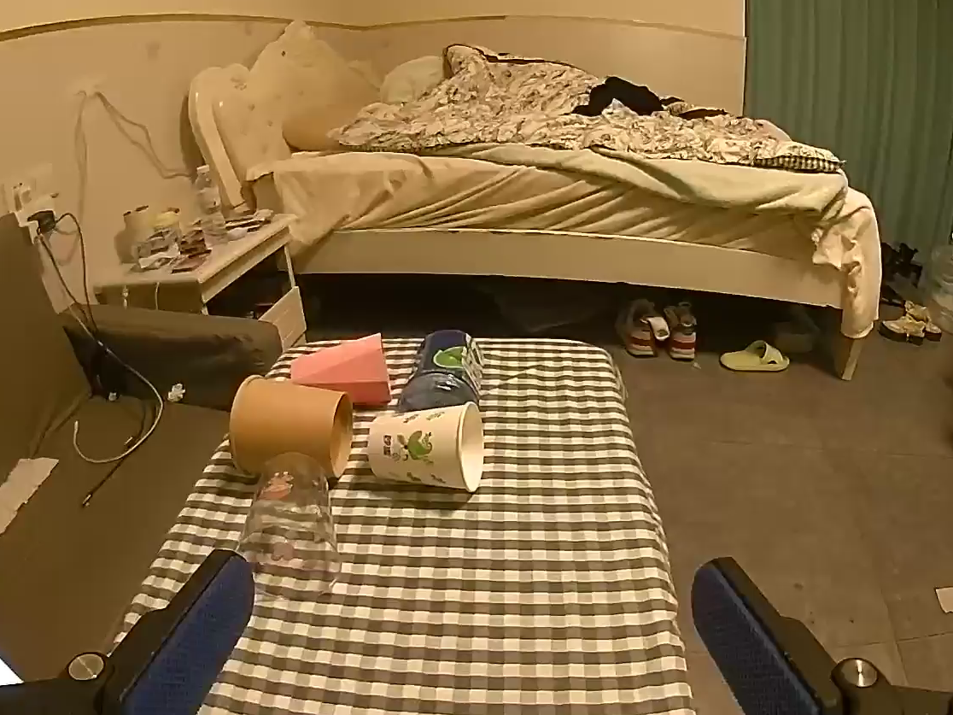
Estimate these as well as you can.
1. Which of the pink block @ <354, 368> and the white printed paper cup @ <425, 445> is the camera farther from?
the pink block
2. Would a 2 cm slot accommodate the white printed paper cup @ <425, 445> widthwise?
no
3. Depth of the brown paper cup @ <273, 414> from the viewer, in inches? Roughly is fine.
16 in
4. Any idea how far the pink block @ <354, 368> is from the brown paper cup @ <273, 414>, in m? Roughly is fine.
0.12 m
